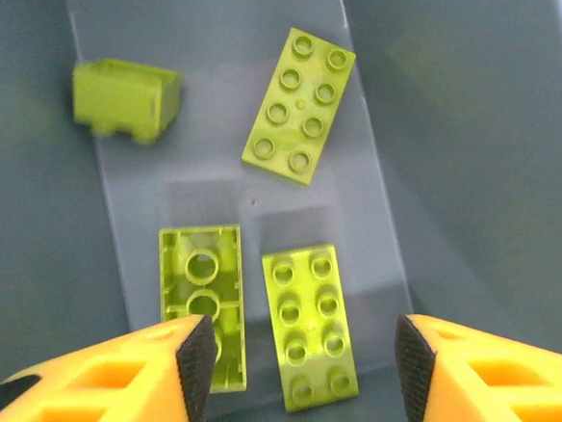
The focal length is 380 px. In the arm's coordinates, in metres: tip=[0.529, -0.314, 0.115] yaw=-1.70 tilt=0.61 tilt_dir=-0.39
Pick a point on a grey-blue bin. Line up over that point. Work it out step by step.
Grey-blue bin: pixel (480, 105)
Going straight down, the gripper lands at: (276, 298)
Offset right in the image: about 0.051 m
Offset up in the image: about 0.061 m
Image right, in the arm's axes = (cos(yaw), sin(yaw)) = (cos(-1.70), sin(-1.70)) = (-0.129, -0.992)
Image up, in the arm's axes = (-sin(yaw), cos(yaw)) = (0.992, -0.129)
Move = offset right * image right + offset up * image up = 0.051 * (-0.129, -0.992) + 0.061 * (0.992, -0.129) = (0.054, -0.058) m
Goal = tip + move = (0.529, -0.314) + (0.054, -0.058) = (0.583, -0.372) m
Length of the move = sqrt(0.054^2 + (-0.058)^2) = 0.079 m
Lined up to begin with (within 0.02 m)? 0.079 >= 0.02, so no
